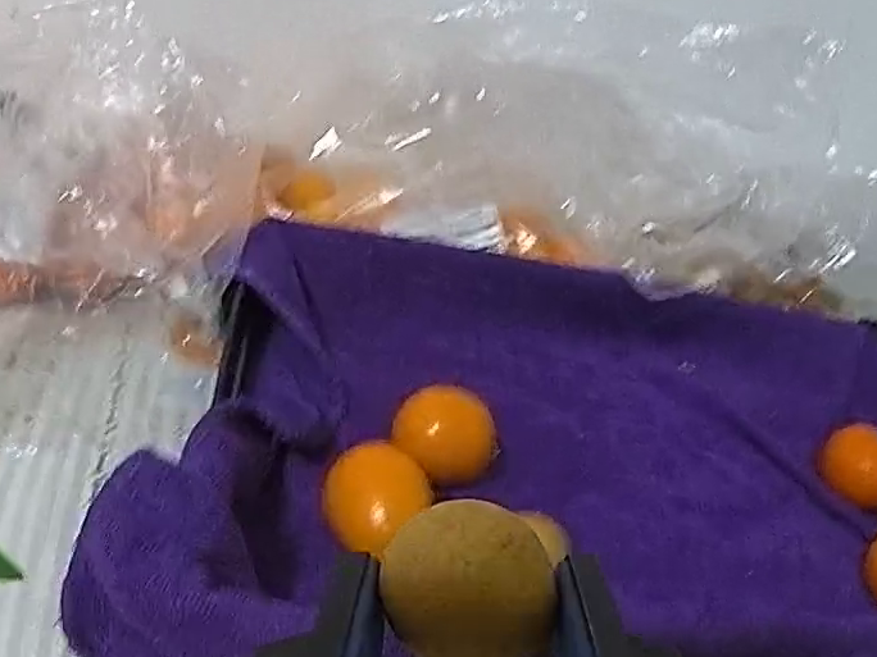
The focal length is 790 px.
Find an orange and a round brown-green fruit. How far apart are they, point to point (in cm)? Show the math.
Orange: pixel (375, 489), depth ≈ 22.1 cm
Round brown-green fruit: pixel (467, 587), depth ≈ 11.0 cm
Offset across the image ≈ 2.6 cm
Depth offset = 22.1 - 11.0 = 11.1 cm
Distance = sqrt(offset across the image^2 + depth offset^2) = sqrt(2.6^2 + 11.1^2) = 11.4 cm
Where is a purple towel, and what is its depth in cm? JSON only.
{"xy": [667, 432], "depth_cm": 32.7}
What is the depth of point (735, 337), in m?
0.380
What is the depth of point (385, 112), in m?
0.360
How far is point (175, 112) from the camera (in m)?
0.310
